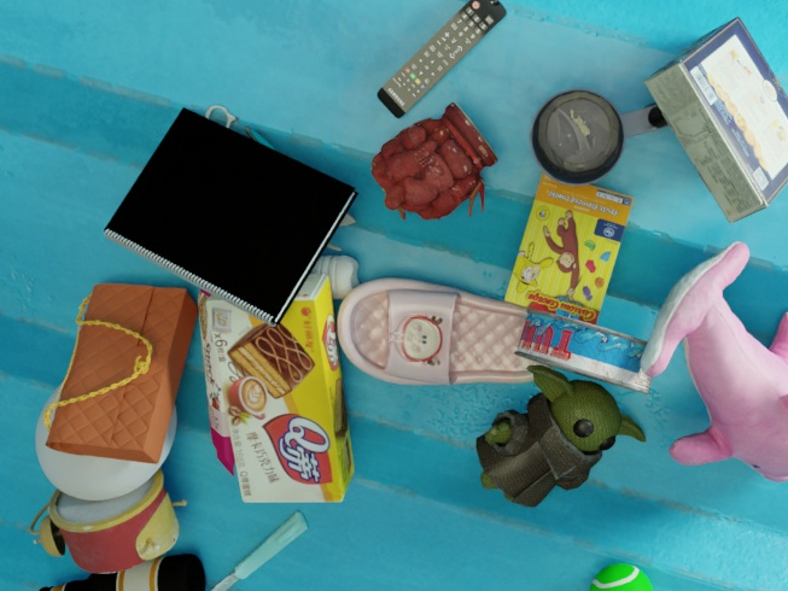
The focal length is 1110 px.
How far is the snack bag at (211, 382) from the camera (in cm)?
113.3
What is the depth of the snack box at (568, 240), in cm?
105.1
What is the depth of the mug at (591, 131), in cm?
100.5
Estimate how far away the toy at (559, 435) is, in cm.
108.1
